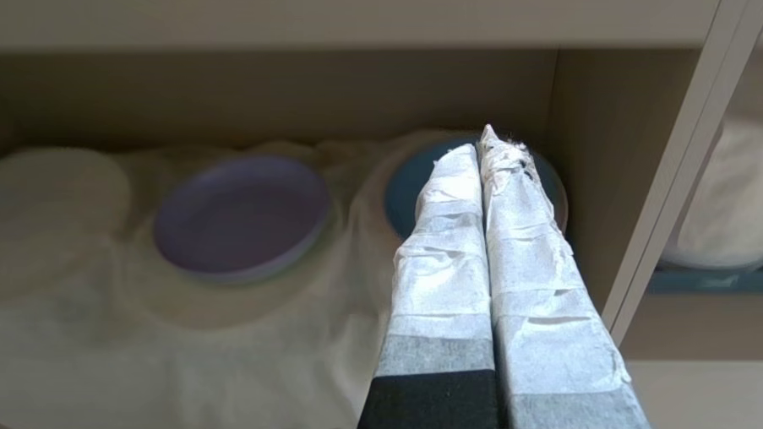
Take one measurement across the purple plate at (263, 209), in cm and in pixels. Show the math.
Physical span ≈ 18.9 cm
Edge pixels: (163, 257), (324, 181)
Span in pixels = √((324 - 163)² + (257 - 181)²) = 178 px
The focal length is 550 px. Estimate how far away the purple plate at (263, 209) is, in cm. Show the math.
Distance = focal length · physical span / span in pixels = 550 · 18.9 / 178 = 58.4 cm
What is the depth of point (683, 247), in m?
0.57
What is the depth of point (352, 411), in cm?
57.8
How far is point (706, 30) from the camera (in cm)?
30.4
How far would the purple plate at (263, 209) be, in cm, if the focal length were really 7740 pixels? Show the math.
Distance = focal length · physical span / span in pixels = 7740 · 18.9 / 178 = 821.8 cm
